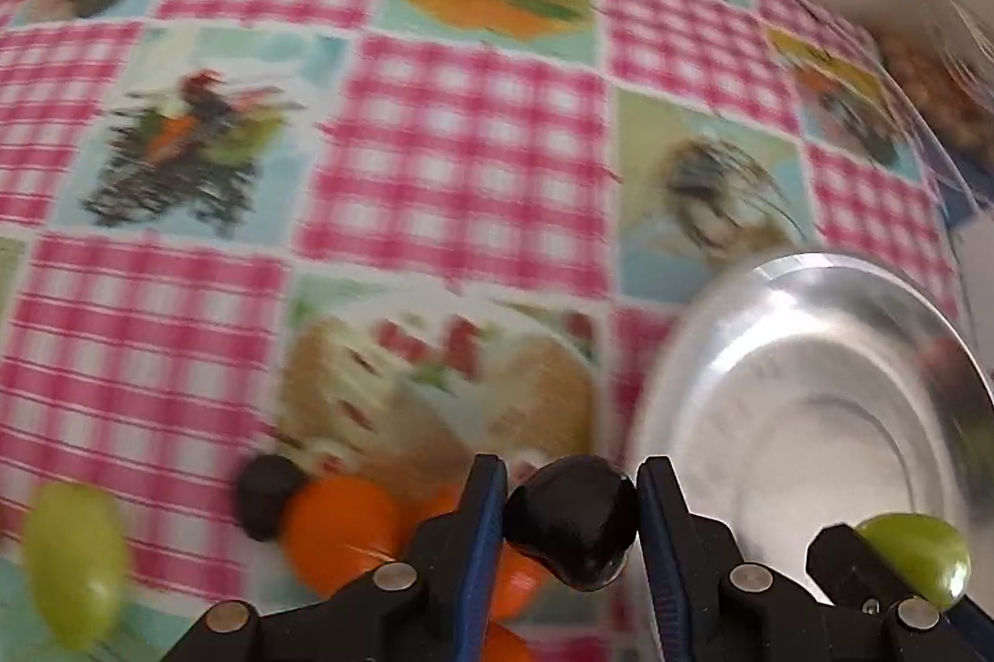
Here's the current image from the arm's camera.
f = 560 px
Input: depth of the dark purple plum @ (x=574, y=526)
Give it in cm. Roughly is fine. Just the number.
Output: 11
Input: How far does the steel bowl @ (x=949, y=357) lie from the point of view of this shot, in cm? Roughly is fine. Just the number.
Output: 24
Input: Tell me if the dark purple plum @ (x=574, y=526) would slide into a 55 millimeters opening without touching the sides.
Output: Yes.
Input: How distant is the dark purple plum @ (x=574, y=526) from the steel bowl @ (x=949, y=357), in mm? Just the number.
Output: 235
